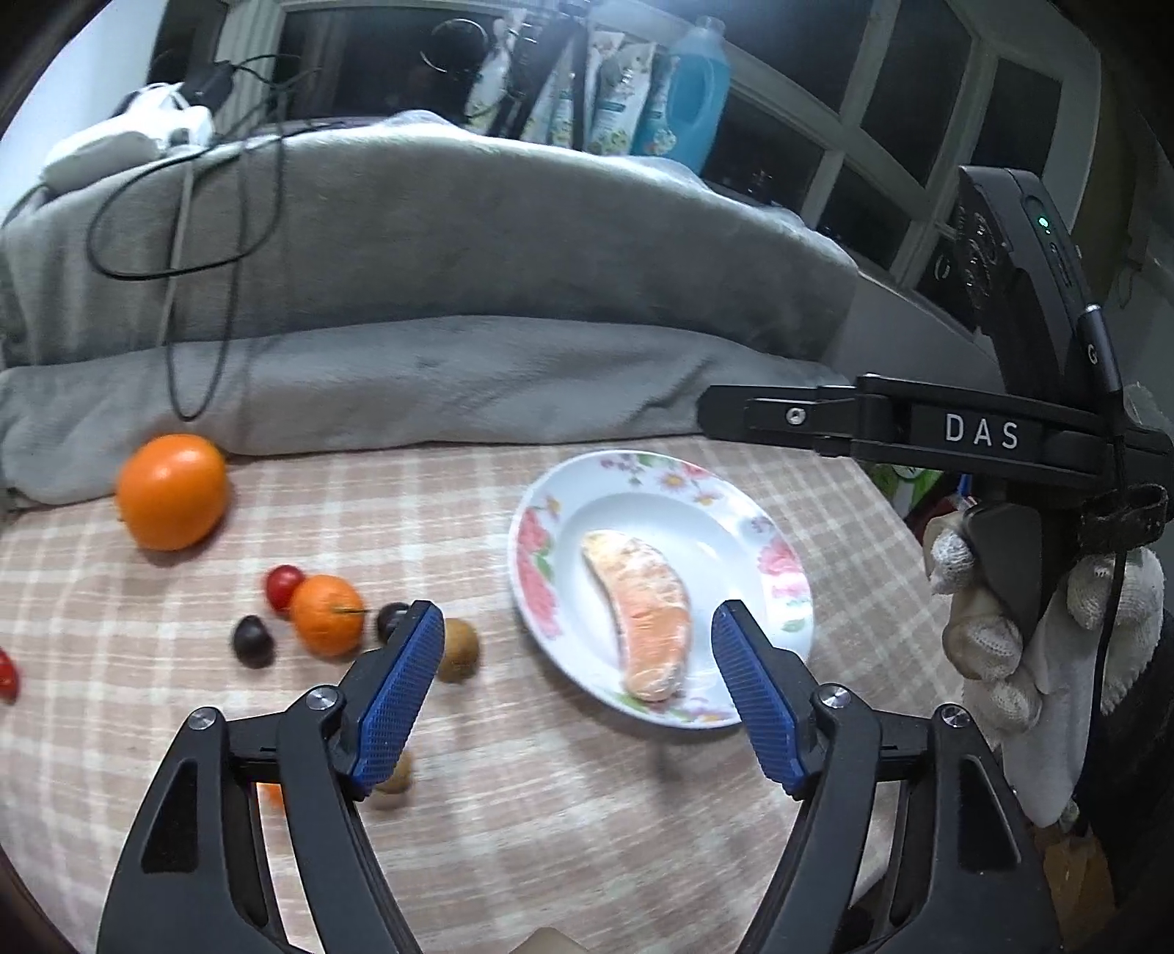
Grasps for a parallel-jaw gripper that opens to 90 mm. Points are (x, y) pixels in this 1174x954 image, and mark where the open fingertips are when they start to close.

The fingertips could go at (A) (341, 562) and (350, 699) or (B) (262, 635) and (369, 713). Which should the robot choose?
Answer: A

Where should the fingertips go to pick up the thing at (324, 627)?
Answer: [[281, 648], [386, 605]]

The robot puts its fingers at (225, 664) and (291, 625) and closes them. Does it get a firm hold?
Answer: No

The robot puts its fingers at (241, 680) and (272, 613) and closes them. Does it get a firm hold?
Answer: Yes

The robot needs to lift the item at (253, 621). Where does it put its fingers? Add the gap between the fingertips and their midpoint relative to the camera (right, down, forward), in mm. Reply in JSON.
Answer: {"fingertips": [[253, 602], [260, 692]], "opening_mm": 50, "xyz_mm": [-157, 77, 169]}

